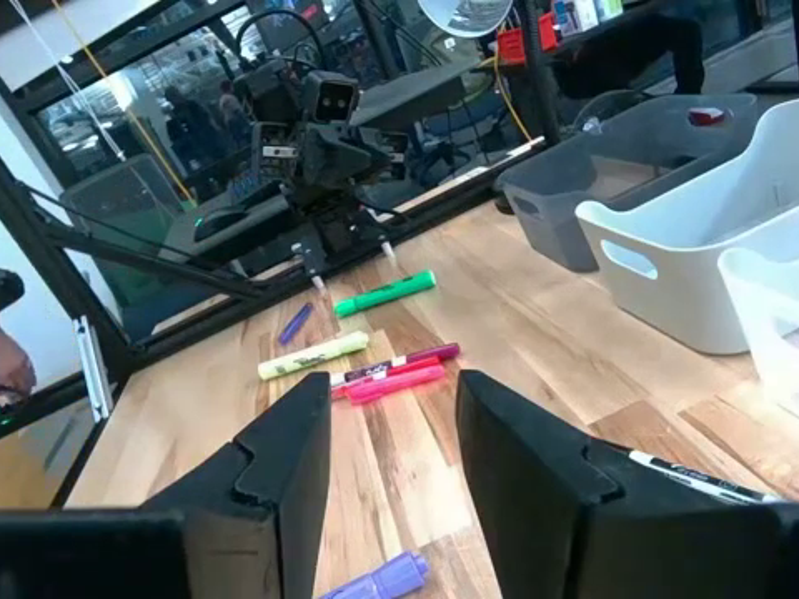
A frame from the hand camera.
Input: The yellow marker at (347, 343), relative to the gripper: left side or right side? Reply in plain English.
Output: Left for the yellow marker at (347, 343).
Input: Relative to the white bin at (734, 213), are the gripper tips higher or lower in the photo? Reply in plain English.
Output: In the photo, the gripper tips appear lower than the white bin at (734, 213).
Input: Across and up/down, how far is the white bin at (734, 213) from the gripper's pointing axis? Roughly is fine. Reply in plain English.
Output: Go 0.30 metres right and 0.03 metres down.
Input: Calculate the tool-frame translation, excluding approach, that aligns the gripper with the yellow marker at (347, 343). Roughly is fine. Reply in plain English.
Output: It's 0.01 metres left and 0.17 metres down.
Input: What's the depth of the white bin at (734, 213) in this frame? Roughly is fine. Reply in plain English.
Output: 0.43 metres.
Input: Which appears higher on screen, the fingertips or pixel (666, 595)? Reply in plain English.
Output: The fingertips are higher in the camera image.
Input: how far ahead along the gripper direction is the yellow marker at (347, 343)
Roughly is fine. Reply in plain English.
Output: Estimated 0.39 metres.
